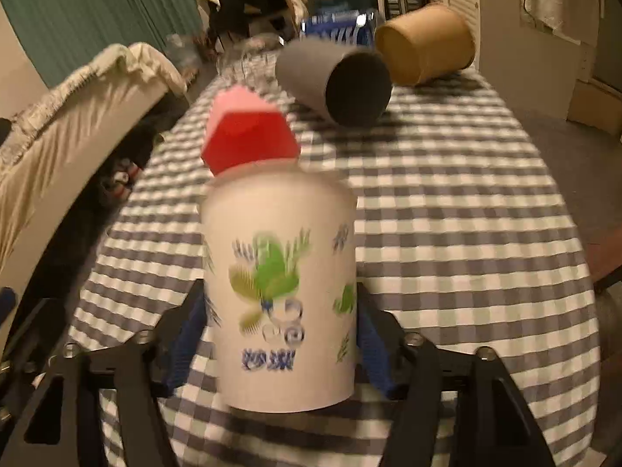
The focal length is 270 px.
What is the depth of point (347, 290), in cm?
9.0
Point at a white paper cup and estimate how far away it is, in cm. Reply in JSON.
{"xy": [278, 224], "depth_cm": 8.3}
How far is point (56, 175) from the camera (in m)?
0.83
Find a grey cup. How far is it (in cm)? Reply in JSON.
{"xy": [341, 81], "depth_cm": 21.4}
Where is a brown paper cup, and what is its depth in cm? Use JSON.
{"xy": [426, 43], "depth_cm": 18.5}
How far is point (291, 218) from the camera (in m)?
0.08
